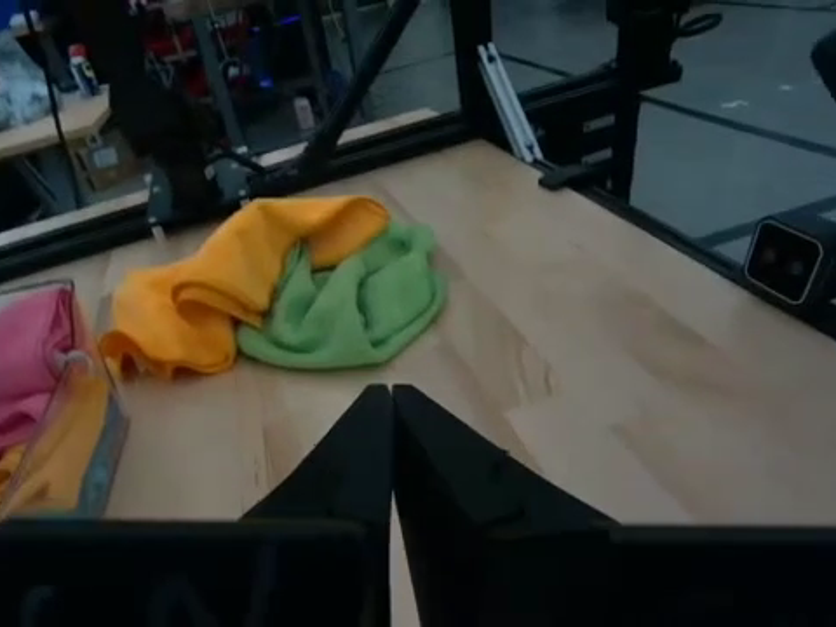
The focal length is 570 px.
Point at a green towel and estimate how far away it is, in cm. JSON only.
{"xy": [352, 310], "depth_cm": 39.7}
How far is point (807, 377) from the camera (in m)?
0.31
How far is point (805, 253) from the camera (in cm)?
33.2
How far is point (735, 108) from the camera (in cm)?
289.6
